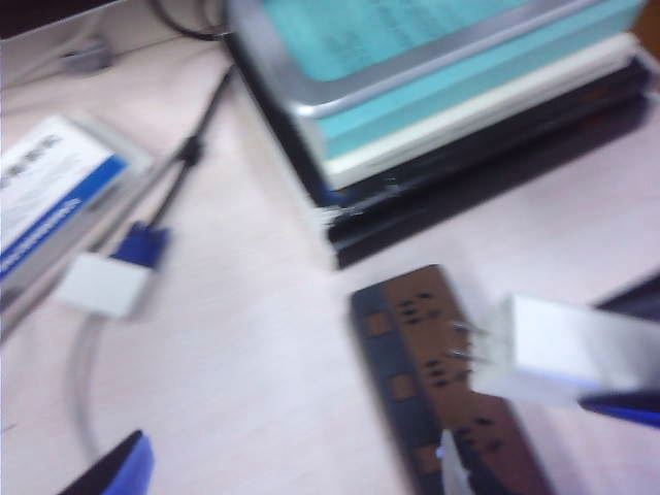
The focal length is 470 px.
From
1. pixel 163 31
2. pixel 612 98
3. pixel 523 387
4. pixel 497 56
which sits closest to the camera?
pixel 523 387

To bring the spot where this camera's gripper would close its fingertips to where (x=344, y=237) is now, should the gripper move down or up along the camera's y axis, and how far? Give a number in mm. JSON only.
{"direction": "up", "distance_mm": 46}

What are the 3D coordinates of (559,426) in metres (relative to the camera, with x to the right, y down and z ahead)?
(0.142, 0.115, 0.304)

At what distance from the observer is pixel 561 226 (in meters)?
0.365

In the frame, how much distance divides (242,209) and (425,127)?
16.0 centimetres

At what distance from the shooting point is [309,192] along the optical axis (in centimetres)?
33.1

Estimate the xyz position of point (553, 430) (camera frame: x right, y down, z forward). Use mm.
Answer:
(138, 117, 303)

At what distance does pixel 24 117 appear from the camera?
1.439 feet

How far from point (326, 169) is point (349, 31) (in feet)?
0.318

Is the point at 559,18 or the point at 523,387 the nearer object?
the point at 523,387

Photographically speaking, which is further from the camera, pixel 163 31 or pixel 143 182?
pixel 163 31

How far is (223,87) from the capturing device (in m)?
0.432

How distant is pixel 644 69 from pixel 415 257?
0.232 m

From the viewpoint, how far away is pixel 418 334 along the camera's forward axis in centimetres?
30.1

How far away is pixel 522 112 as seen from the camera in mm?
352

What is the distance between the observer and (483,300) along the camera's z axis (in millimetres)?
342

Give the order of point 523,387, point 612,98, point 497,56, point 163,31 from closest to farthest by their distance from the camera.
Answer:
point 523,387
point 497,56
point 612,98
point 163,31

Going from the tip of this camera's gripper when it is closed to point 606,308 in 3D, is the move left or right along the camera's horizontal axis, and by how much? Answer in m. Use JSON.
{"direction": "right", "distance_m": 0.120}

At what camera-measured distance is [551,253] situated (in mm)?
356

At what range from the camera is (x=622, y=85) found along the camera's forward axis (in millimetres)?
363

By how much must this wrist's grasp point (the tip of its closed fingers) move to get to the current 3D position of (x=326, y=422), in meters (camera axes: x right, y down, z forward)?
(0.001, 0.077, 0.216)

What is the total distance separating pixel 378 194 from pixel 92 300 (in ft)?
0.722

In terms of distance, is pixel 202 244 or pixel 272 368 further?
pixel 202 244

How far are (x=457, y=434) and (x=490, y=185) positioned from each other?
0.186 m

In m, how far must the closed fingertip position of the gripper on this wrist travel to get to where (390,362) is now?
0.207

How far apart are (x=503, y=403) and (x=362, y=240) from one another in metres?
0.140

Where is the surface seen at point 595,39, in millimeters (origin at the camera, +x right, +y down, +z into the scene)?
(185, -151, 340)
